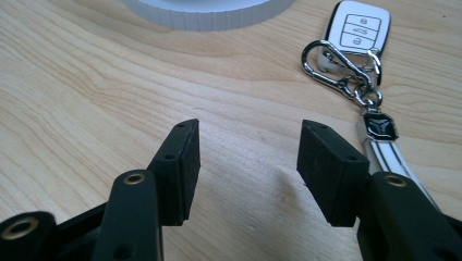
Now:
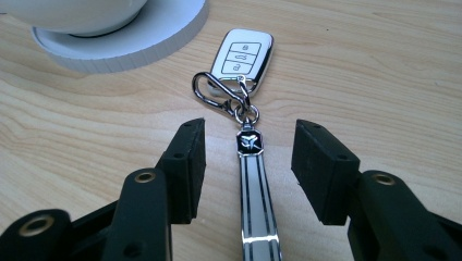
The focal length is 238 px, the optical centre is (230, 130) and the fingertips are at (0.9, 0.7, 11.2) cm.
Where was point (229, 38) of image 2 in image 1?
[342, 9]
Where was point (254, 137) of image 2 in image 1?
[385, 122]
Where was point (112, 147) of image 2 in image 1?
[209, 111]
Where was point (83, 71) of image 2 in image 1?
[166, 25]
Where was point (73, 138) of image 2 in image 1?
[161, 96]
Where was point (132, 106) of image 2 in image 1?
[227, 69]
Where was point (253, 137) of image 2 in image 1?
[383, 122]
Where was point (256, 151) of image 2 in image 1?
[390, 138]
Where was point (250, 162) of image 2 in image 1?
[384, 149]
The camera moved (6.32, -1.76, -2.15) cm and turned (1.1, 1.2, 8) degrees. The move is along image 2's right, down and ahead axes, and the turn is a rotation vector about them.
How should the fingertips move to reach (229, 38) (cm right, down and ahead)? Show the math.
Match in image 1: (342, 9)
Lens distortion: small
Corrected for the turn = (342, 9) rotated by (-1.1, -1.2, -8) degrees = (318, 2)
Disparity in x = 318 - 229 = 89 px
Pixels from centre = 318 - 230 = 88 px
Depth = (focal length * move right - pixels from centre * move ahead) / disparity = (238 * 6.32 - 88 * (-2.15)) / 89 = (1504.16 - (-189.2)) / 89 = 1693.36 / 89 = 19.0 cm
Right of the camera = (x - centre x) * depth / focal length = (229 - 230) * 19.0 / 238 = -0.1 cm
Down from the camera = (y - centre y) * depth / focal length = (38 - 130) * 19.0 / 238 = -7.3 cm
From the fingertips = (right, down, depth) - fingertips = (-0.1, -7.3, 19.0) - (0.9, 0.7, 11.2) = (-1.0, -8.0, 7.8) cm
Between the fingers? no
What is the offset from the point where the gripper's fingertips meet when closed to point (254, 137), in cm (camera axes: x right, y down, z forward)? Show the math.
Match in image 1: (385, 122)
Lens distortion: small
Corrected for the turn = (385, 122) rotated by (-1.1, -1.2, -8) degrees = (376, 106)
Disparity in x = 376 - 254 = 122 px
Pixels from centre = 376 - 230 = 146 px
Depth = (focal length * move right - pixels from centre * move ahead) / disparity = (238 * 6.32 - 146 * (-2.15)) / 122 = (1504.16 - (-313.9)) / 122 = 1818.06 / 122 = 14.9 cm
Right of the camera = (x - centre x) * depth / focal length = (254 - 230) * 14.9 / 238 = 1.5 cm
Down from the camera = (y - centre y) * depth / focal length = (137 - 130) * 14.9 / 238 = 0.4 cm
From the fingertips = (right, down, depth) - fingertips = (1.5, 0.4, 14.9) - (0.9, 0.7, 11.2) = (0.6, -0.3, 3.7) cm
Between the fingers? no
